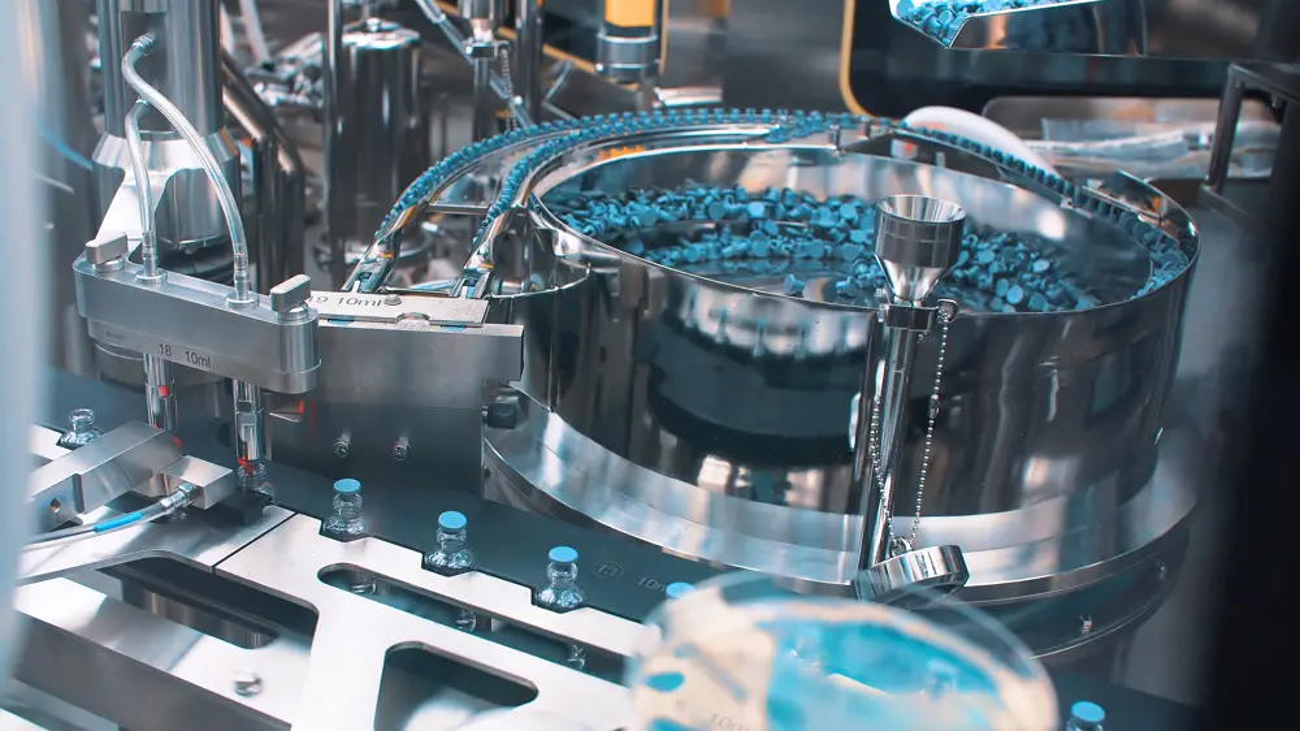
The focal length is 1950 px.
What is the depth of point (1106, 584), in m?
1.300
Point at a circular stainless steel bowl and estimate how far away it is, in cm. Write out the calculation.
Position in the image: (789, 376)
Edge pixels: (529, 355), (1195, 438)
Apparent size = √((1195 − 529)² + (438 − 355)²) = 671 px
Actual size ≈ 44.0 cm
Depth = focal length × actual size ÷ apparent size = 1950 × 44.0 ÷ 671 = 127.9 cm
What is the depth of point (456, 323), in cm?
116.4
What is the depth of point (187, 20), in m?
1.297
